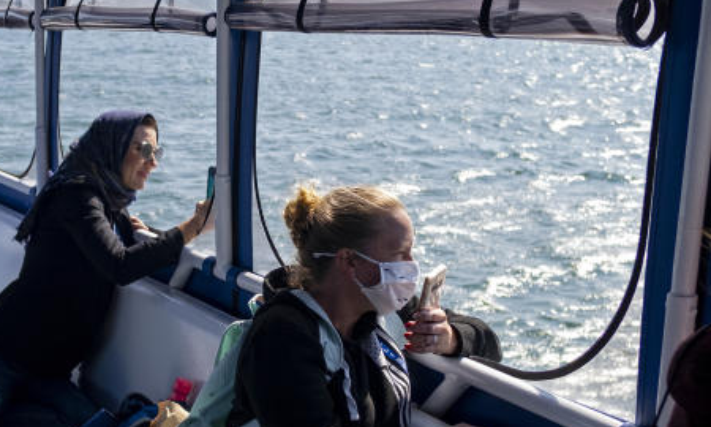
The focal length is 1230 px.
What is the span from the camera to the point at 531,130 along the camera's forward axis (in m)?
24.5

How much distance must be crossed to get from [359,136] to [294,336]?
2193 centimetres

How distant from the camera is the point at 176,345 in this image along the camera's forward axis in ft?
12.3

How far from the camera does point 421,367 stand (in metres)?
3.07

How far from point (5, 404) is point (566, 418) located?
1.88 metres

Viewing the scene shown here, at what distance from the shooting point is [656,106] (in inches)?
98.2

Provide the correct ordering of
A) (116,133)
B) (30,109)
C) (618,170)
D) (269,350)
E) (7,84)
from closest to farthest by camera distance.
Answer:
(269,350) < (116,133) < (618,170) < (30,109) < (7,84)

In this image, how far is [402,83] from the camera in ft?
92.0

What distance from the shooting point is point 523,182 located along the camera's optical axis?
70.5 ft

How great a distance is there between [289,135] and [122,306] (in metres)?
20.0

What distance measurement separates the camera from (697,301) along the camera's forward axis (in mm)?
2314

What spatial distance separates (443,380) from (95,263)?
1.17 meters

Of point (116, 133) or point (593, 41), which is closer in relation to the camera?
point (593, 41)

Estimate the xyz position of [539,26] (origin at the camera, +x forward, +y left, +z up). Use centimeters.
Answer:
(254, -37, 37)

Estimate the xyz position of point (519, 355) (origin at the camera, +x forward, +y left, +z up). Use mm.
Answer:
(13292, -1750, -1522)

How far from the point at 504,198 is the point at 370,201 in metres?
18.5

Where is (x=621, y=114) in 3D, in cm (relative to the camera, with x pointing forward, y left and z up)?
(2616, -550, 203)

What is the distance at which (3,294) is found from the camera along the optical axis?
3690 mm

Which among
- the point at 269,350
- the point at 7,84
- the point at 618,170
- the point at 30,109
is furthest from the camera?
the point at 7,84

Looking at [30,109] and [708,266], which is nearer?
[708,266]

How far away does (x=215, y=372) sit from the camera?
2.53 meters

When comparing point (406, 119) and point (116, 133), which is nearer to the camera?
point (116, 133)

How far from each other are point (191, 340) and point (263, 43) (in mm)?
1022
